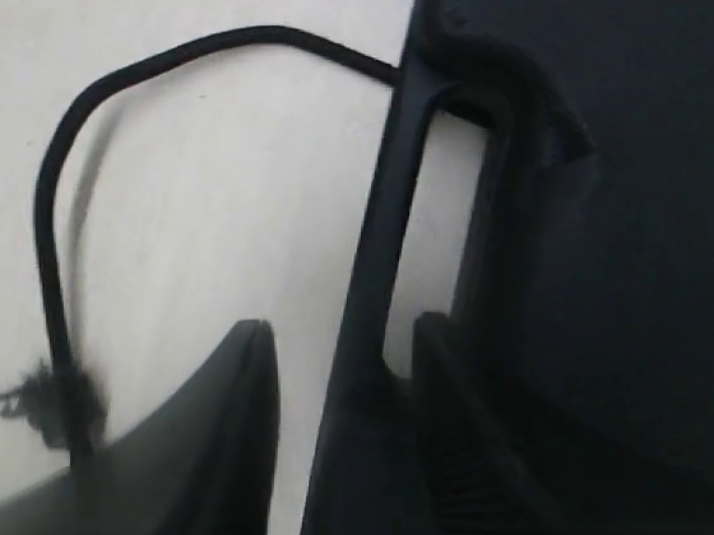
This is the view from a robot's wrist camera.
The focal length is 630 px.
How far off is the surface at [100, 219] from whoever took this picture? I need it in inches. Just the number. 9.4
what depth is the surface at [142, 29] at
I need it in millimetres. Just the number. 238
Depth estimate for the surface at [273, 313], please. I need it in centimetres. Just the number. 23.4
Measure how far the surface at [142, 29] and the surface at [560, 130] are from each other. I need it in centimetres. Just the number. 16.3
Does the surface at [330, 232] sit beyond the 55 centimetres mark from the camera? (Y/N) N
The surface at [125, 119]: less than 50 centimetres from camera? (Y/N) Y
